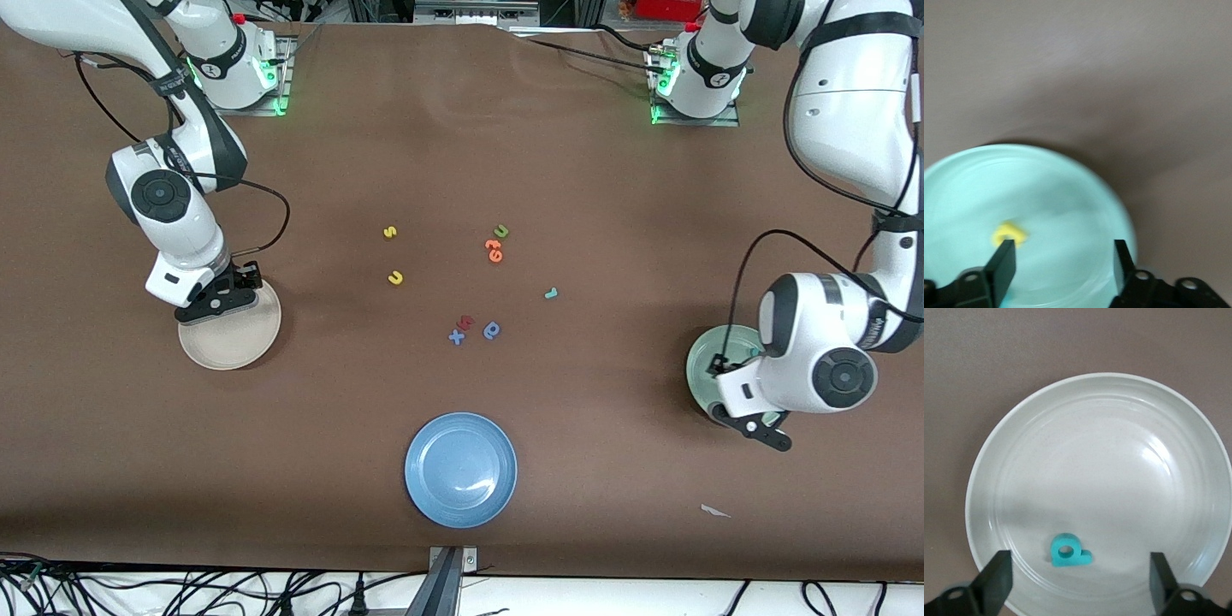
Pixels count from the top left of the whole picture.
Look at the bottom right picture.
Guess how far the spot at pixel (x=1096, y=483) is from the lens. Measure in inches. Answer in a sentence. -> The camera is 8.7 inches from the spot at pixel (x=1096, y=483).
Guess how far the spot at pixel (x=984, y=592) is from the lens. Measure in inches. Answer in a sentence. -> It's roughly 4.8 inches from the lens.
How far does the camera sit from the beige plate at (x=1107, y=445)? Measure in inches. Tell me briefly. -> Somewhere near 8.6 inches.
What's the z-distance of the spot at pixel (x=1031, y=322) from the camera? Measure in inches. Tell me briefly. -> About 8.2 inches from the camera.
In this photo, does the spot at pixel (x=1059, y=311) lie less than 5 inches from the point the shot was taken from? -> no
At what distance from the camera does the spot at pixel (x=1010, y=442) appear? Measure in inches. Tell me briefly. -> Depth: 8.0 inches.
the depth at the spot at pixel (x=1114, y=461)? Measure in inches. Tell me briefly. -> Looks like 8.7 inches.
